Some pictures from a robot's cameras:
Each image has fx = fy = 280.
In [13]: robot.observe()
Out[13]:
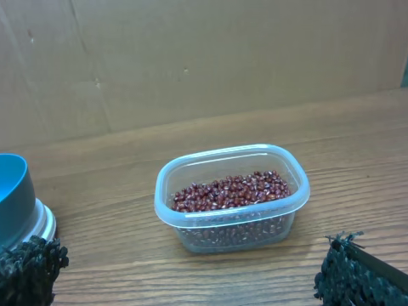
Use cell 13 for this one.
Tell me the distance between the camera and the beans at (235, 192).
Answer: About 32.2 cm
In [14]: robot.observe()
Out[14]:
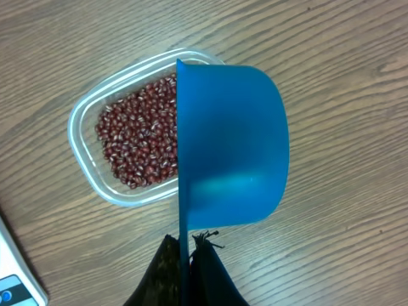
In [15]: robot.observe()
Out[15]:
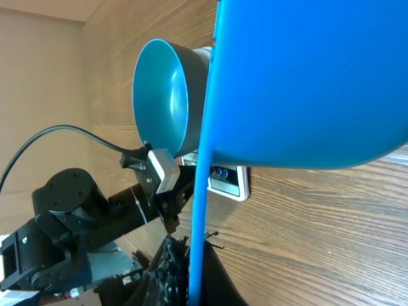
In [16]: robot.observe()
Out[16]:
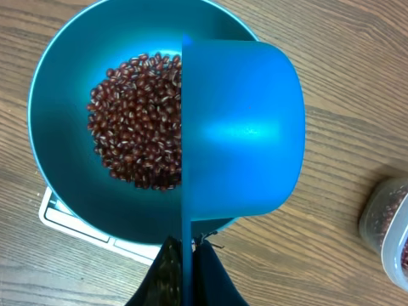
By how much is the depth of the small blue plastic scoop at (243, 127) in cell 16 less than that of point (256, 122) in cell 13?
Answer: 48.3 cm
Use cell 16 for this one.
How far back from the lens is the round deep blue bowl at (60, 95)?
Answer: About 19.3 cm
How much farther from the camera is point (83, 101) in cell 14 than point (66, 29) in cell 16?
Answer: 8.0 cm
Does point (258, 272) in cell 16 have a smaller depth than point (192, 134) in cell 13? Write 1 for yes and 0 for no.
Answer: 1
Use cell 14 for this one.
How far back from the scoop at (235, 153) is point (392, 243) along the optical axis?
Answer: About 24.8 cm
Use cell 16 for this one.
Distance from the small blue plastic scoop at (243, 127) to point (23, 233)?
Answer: About 28.8 cm
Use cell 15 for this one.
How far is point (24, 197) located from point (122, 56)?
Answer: About 67.5 cm
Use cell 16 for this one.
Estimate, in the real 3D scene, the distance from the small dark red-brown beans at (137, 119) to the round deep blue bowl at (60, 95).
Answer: About 5.8 cm
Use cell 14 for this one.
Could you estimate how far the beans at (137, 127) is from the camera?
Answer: About 27.2 cm
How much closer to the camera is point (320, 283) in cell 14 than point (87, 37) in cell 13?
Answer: 17.5 cm
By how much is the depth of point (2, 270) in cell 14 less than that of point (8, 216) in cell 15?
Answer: 66.6 cm
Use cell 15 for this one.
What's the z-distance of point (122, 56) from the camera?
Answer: About 75.3 cm
